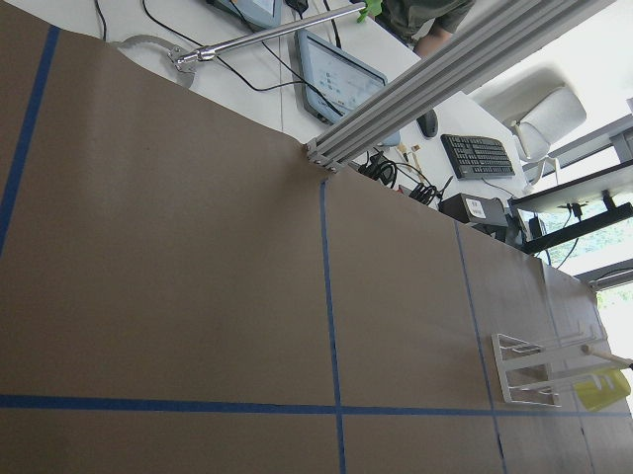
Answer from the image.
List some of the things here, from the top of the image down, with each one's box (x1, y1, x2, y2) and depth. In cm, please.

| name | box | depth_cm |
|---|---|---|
| aluminum extrusion beam | [307, 0, 593, 172] | 52.1 |
| metal rod stand | [171, 2, 366, 71] | 74.7 |
| gray tablet device | [295, 30, 400, 146] | 104.6 |
| white chair | [510, 86, 587, 186] | 243.6 |
| black computer mouse | [416, 110, 438, 138] | 128.5 |
| black keyboard | [441, 134, 514, 179] | 142.8 |
| black monitor | [509, 161, 633, 254] | 112.8 |
| black power adapter box | [438, 194, 508, 227] | 115.1 |
| yellow cup | [574, 368, 631, 412] | 89.4 |

